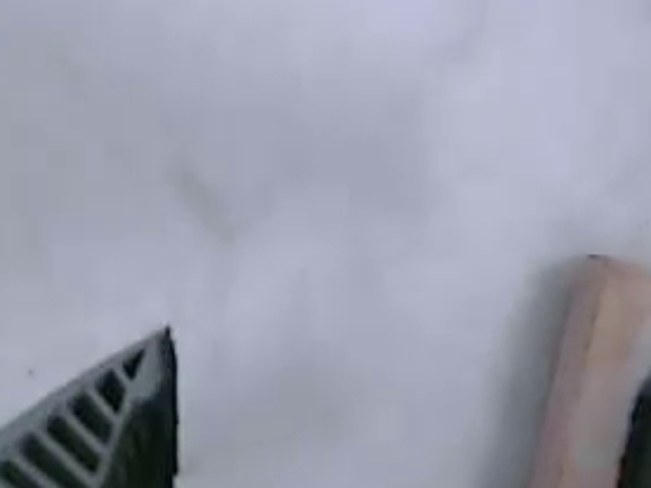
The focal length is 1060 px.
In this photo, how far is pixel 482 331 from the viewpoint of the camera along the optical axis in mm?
158

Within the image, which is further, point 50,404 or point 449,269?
point 449,269

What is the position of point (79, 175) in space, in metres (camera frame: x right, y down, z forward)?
(-0.034, -0.010, 0.147)

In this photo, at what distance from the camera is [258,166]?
15.1 cm

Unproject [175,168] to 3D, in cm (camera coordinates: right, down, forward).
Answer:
(-2.1, -1.1, 14.9)

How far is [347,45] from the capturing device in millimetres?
151

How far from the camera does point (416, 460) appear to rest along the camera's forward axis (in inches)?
6.20

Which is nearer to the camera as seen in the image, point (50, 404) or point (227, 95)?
point (50, 404)

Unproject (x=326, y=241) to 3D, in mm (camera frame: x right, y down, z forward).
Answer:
(0, 0, 153)

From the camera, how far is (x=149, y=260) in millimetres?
149

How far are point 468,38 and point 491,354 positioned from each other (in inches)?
1.80

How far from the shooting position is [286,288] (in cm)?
15.3

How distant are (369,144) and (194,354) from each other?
0.039m

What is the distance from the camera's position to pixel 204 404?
15.2cm

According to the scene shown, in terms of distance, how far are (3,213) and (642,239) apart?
9.2 centimetres

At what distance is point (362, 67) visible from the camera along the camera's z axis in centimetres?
15.2

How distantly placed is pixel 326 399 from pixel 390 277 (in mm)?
20

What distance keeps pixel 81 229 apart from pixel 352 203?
0.039 metres

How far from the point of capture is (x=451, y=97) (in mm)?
154

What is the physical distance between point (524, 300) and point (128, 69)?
0.217ft
